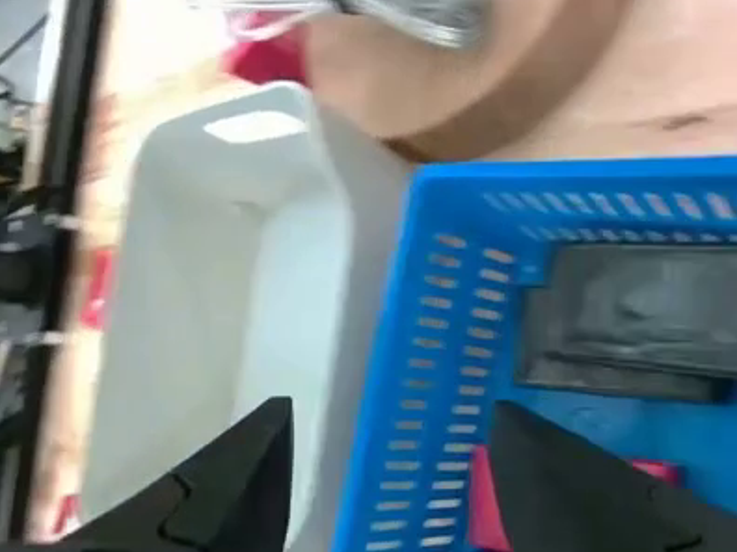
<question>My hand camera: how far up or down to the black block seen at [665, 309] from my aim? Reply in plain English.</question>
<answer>Around 2 mm up, I think.</answer>
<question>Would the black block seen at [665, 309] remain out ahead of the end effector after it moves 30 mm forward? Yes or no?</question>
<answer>yes</answer>
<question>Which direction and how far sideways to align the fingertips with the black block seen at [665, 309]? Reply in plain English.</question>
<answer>Maybe 77 mm to the right.</answer>
